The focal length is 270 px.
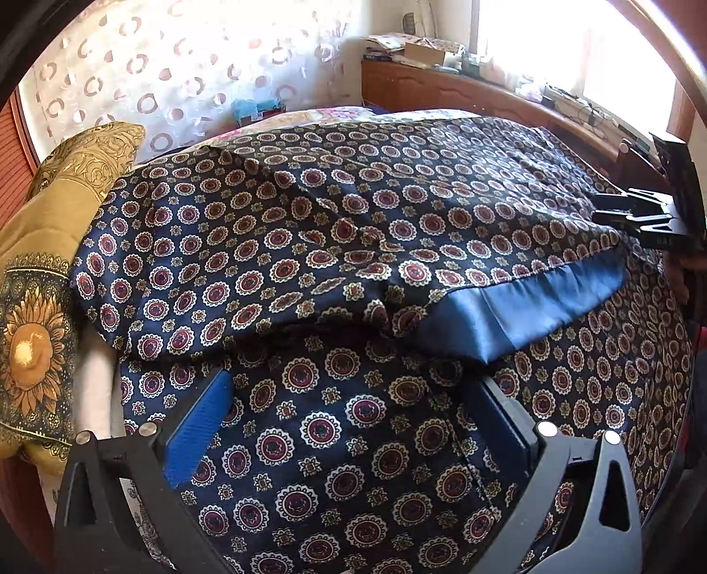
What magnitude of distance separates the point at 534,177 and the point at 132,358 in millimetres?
394

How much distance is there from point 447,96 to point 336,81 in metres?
0.90

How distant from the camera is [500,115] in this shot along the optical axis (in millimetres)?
1032

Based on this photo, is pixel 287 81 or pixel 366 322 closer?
pixel 366 322

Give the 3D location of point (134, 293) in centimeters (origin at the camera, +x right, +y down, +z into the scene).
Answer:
(-13.4, -0.3, 13.3)

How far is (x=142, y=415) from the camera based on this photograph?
0.10 m

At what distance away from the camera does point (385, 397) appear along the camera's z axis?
0.371 ft

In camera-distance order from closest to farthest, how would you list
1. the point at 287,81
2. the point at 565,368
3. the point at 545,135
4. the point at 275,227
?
the point at 565,368 → the point at 275,227 → the point at 545,135 → the point at 287,81

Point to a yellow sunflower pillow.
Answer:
(39, 309)

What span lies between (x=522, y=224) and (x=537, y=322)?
0.267ft

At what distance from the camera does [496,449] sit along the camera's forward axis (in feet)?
0.25

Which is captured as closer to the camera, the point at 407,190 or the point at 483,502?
the point at 483,502

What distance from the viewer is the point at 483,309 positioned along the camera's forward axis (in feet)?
0.40

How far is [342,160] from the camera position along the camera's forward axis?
7.74 inches

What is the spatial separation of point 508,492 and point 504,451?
0.04m

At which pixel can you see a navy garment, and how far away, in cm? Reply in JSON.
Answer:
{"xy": [331, 230], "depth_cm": 16.3}

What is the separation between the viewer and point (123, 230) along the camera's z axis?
0.14 metres

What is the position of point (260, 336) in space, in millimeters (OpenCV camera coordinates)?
(-41, 18, 122)

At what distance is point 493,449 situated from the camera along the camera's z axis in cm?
7.8

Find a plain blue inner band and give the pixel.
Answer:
(521, 309)
